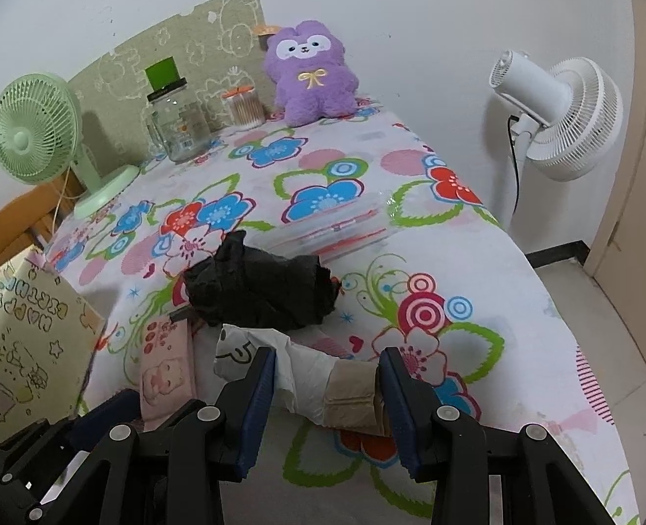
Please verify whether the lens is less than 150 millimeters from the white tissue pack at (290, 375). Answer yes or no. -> yes
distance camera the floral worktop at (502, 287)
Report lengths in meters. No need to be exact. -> Looks like 0.16 meters.
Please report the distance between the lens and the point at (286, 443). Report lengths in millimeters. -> Depth: 125 millimeters.
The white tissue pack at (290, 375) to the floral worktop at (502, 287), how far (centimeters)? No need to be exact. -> roughly 13 centimeters
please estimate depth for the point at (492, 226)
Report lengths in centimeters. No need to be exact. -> Somewhere near 20 centimeters.
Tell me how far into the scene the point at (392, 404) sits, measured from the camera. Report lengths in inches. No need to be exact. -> Close to 4 inches.
